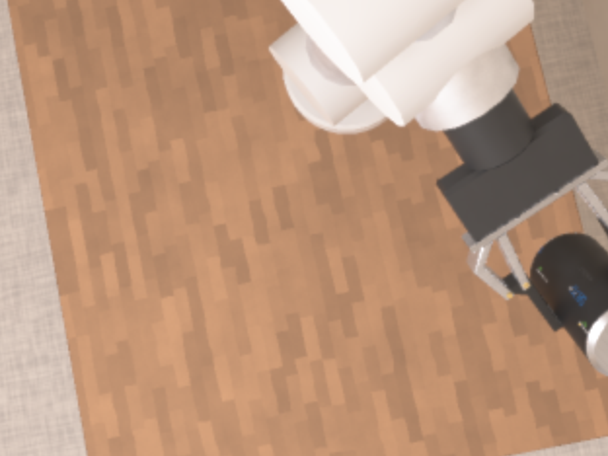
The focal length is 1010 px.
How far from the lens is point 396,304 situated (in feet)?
3.57

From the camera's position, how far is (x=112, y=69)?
1128 mm

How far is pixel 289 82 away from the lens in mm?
1077

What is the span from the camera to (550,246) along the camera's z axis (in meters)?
0.84

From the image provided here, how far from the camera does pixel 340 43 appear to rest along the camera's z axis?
0.58m

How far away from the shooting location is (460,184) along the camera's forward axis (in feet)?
2.42
